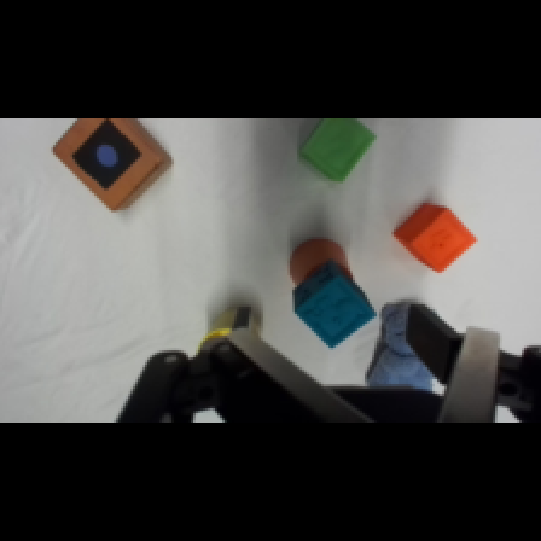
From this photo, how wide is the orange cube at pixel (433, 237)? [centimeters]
7.4 centimeters
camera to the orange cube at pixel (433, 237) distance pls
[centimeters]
31.9 centimeters
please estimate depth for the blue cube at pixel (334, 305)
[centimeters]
26.3 centimeters
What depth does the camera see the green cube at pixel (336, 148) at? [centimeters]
29.8 centimeters
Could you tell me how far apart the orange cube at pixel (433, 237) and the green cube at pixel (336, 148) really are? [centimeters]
14.3 centimeters
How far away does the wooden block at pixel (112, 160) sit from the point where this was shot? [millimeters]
318 millimeters
